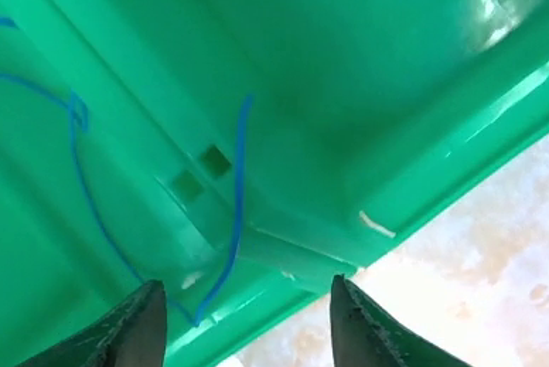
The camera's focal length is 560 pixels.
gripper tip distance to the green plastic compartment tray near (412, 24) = 0.103 metres.
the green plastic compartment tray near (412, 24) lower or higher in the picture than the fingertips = Higher.
